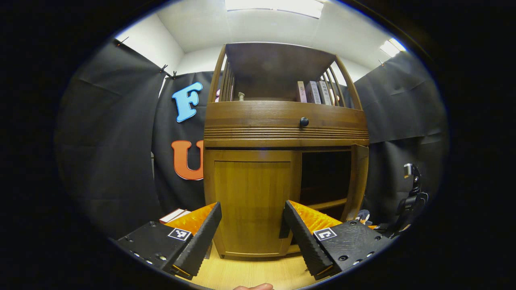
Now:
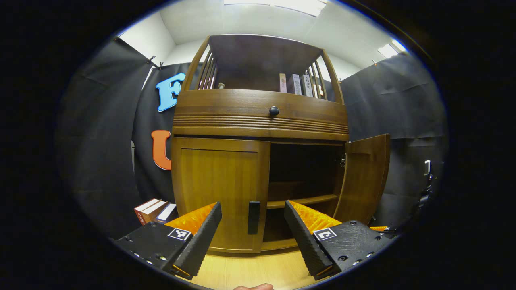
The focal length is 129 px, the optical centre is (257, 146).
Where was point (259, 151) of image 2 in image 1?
[292, 160]
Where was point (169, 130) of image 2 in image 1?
[191, 141]
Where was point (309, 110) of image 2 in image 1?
[334, 119]
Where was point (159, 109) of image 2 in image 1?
[178, 120]
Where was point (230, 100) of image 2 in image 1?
[261, 112]
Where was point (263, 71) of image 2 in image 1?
[280, 78]
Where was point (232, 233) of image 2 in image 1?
[261, 239]
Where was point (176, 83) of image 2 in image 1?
[193, 93]
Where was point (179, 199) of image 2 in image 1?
hidden
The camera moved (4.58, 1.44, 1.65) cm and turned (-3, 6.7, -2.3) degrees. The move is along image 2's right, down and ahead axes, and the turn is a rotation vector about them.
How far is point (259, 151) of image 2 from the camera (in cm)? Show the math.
Same point in image 1: (292, 160)
Lens distortion: small
With the camera's turn undone = (292, 160) rotated by (3, -6.7, 2.3) degrees = (276, 154)
Disparity in x = 276 - 259 = 17 px
Pixels from centre = 276 - 257 = 19 px
Depth = (focal length * move right - pixels from centre * move ahead) / disparity = (129 * 4.58 - 19 * 1.65) / 17 = (590.82 - 31.35) / 17 = 559.47 / 17 = 32.9 cm
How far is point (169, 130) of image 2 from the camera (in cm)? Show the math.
Same point in image 1: (191, 141)
Lens distortion: too large to triangulate
Depth ≈ 67.2 cm
